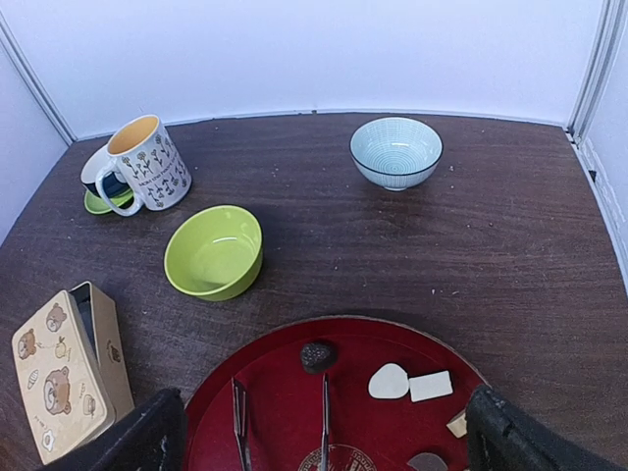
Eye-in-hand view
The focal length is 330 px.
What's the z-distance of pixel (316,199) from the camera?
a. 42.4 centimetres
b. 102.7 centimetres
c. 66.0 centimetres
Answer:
a. 42.4 centimetres
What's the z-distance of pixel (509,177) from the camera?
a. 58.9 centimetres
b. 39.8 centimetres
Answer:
b. 39.8 centimetres
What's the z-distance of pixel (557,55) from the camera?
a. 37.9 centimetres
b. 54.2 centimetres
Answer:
a. 37.9 centimetres
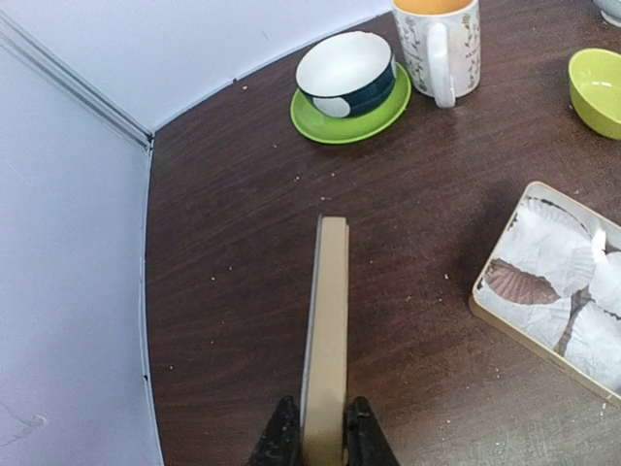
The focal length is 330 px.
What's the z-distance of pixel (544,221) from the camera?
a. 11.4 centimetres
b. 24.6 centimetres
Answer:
b. 24.6 centimetres
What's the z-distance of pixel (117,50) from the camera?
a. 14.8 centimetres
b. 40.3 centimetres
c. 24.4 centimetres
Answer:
b. 40.3 centimetres
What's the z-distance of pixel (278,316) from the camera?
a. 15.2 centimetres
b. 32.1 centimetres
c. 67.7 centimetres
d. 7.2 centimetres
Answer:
b. 32.1 centimetres
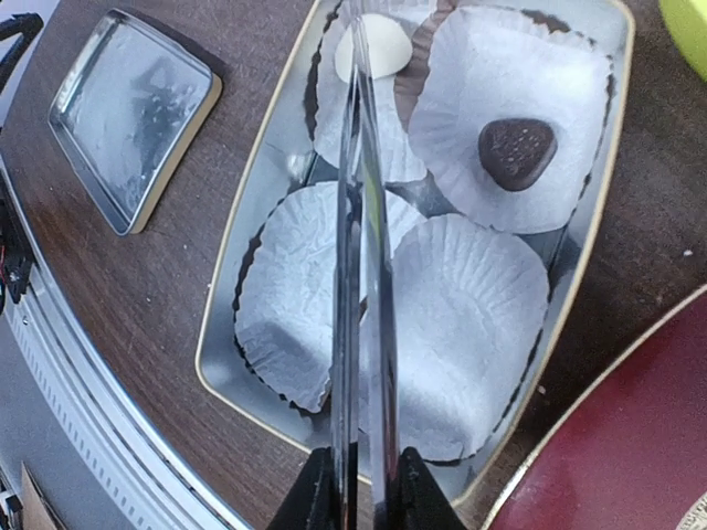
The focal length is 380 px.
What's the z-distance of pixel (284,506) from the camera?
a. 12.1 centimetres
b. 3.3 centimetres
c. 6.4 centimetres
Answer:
c. 6.4 centimetres
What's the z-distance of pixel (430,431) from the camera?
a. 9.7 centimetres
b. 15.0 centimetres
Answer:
b. 15.0 centimetres
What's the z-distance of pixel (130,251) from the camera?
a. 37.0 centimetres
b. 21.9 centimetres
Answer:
b. 21.9 centimetres
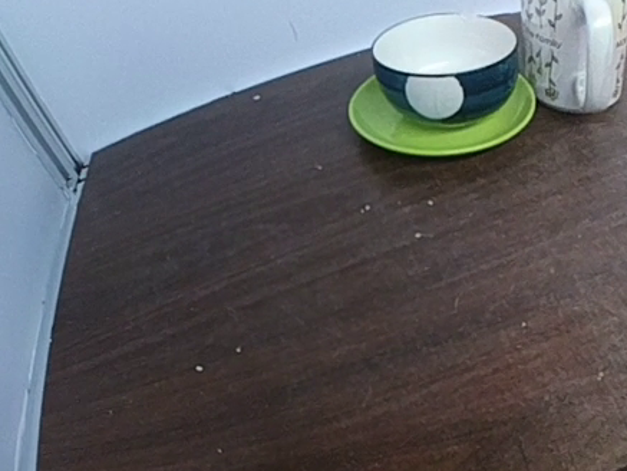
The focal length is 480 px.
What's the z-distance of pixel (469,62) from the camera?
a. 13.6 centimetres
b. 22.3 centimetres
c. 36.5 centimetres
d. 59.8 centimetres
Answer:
c. 36.5 centimetres
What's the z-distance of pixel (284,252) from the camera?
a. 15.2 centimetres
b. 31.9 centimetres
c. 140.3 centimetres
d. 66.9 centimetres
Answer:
b. 31.9 centimetres
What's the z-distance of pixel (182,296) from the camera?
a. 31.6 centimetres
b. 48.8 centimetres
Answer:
a. 31.6 centimetres
